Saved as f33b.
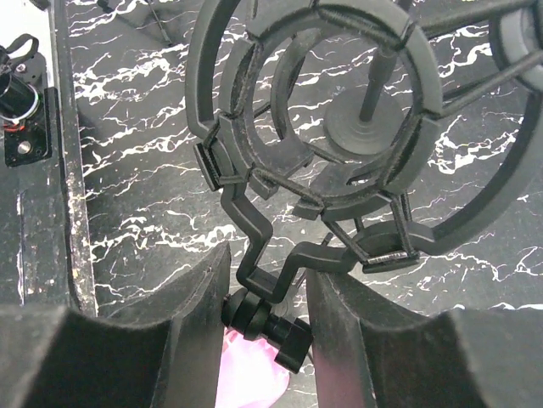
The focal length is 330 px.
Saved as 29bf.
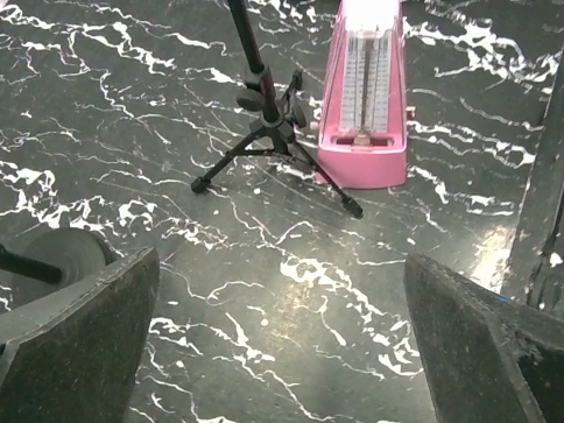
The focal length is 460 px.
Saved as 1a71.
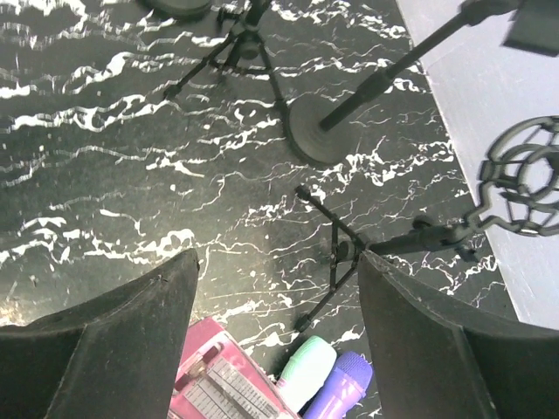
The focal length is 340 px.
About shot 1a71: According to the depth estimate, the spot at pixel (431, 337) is three inches from the camera.
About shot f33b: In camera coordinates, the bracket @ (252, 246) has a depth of four inches.
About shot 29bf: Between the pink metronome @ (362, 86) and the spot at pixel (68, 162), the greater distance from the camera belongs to the spot at pixel (68, 162).
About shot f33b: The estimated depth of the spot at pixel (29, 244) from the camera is nineteen inches.
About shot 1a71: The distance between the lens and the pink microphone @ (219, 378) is eleven inches.
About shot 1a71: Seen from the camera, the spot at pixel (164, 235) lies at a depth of fifteen inches.
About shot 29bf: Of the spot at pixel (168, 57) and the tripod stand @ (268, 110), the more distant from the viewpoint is the spot at pixel (168, 57).
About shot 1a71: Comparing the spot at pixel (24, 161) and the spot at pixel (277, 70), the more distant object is the spot at pixel (277, 70).
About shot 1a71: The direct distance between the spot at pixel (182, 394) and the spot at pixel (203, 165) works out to ten inches.
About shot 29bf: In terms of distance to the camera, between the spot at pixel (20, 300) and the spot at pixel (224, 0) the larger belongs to the spot at pixel (224, 0).
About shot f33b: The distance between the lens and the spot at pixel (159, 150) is nineteen inches.
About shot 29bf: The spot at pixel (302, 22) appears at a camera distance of twenty-two inches.
